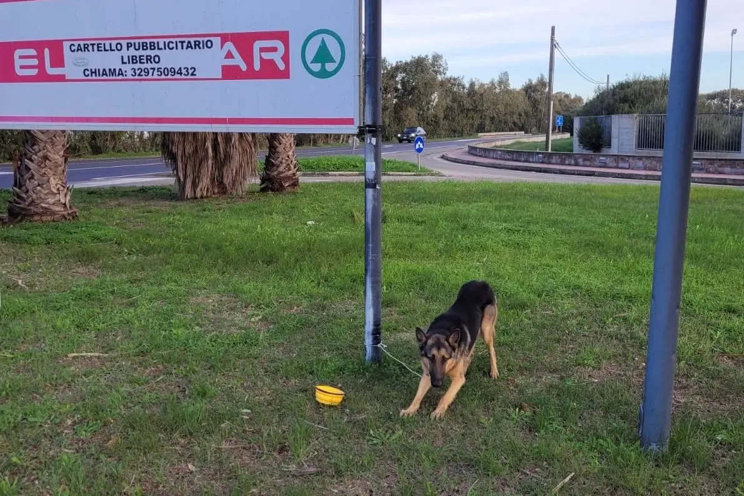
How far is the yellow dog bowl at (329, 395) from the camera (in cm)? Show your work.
Opposite edges: (314, 391), (344, 397)
Actual size: about 18.6 cm
Apparent size = sqrt((344 - 314)^2 + (397 - 391)^2) = 31 px
Focal length: about 630 px
Distance from the camera = focal length * actual size / apparent size = 630 * 18.6 / 31 = 378.0 cm
